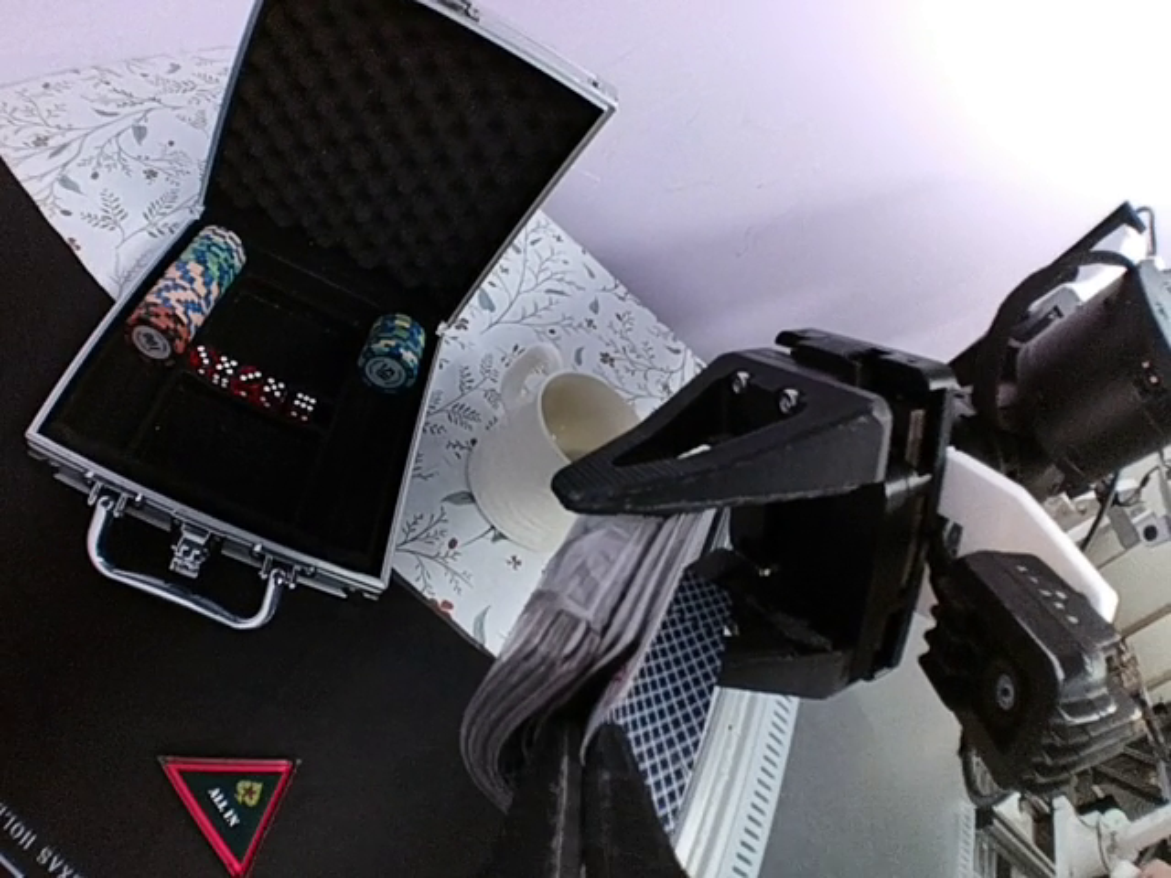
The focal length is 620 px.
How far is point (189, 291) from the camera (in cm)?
30.8
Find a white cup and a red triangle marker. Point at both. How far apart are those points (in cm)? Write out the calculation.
White cup: pixel (522, 511), depth ≈ 38.8 cm
Red triangle marker: pixel (229, 796), depth ≈ 21.9 cm
Gap across the image ≈ 16.9 cm
Depth gap = 38.8 - 21.9 = 16.9 cm
Total distance = sqrt(gap across the image^2 + depth gap^2) = sqrt(16.9^2 + 16.9^2) = 23.9 cm
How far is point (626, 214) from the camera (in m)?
0.72
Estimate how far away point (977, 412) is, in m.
0.18
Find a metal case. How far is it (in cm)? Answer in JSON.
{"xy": [315, 63], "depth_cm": 29.0}
